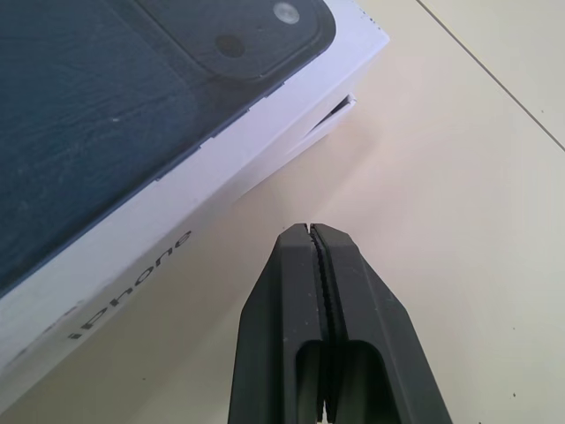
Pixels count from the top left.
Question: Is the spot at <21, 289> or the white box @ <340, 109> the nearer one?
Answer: the spot at <21, 289>

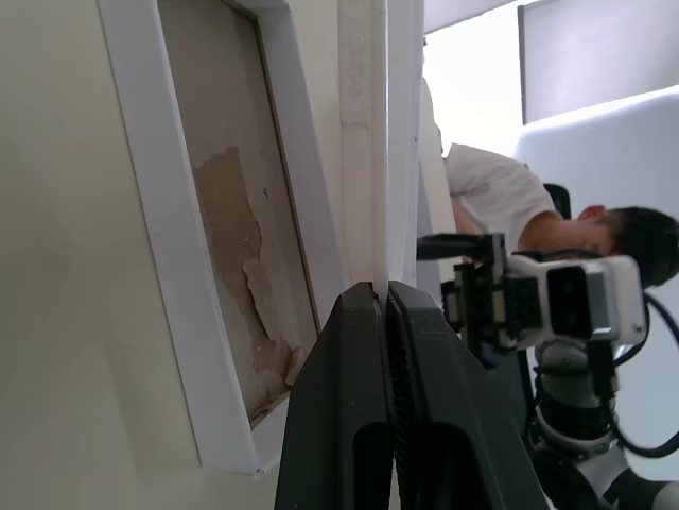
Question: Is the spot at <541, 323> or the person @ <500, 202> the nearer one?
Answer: the spot at <541, 323>

